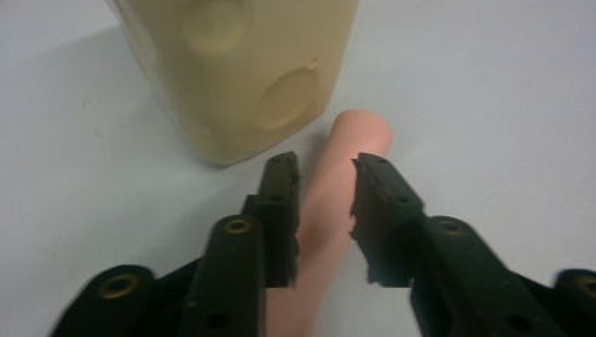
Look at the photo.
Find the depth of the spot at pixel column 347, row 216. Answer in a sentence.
Its depth is about 0.126 m.
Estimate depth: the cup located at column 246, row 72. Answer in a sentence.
It's roughly 0.100 m from the lens.
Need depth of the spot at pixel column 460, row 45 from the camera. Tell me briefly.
Somewhere near 0.210 m.
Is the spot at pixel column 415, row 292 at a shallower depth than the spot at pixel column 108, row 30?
Yep
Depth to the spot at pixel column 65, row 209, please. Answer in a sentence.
Its depth is about 0.143 m.
